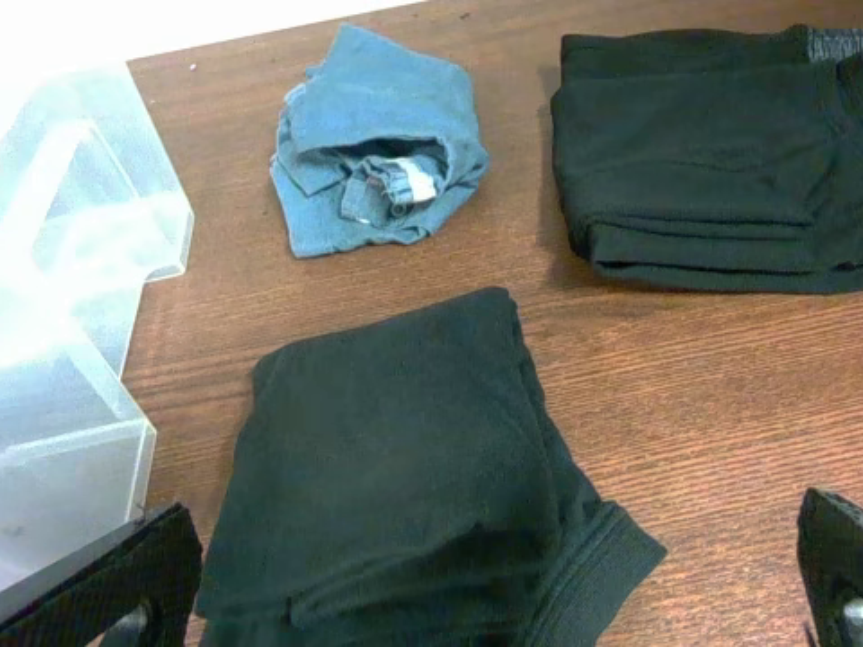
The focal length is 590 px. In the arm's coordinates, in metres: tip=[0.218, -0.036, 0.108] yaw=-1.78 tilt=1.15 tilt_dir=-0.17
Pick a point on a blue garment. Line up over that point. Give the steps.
Blue garment: pixel (380, 160)
Going straight down, the gripper lands: below the image
Gap right in the image ≈ -0.058 m
Gap up in the image ≈ 0.231 m
Image right, in the arm's axes = (cos(yaw), sin(yaw)) = (cos(-1.78), sin(-1.78)) = (-0.208, -0.978)
Image up, in the arm's axes = (-sin(yaw), cos(yaw)) = (0.978, -0.208)
Move = gap right · image right + gap up · image up = -0.058 · (-0.208, -0.978) + 0.231 · (0.978, -0.208) = (0.238, 0.009) m
Goal = tip + move = (0.218, -0.036) + (0.238, 0.009) = (0.456, -0.027) m
Length of the move = √(0.238² + 0.009²) = 0.238 m
Lined up already (within 0.02 m)? 0.238 ≥ 0.02, so no
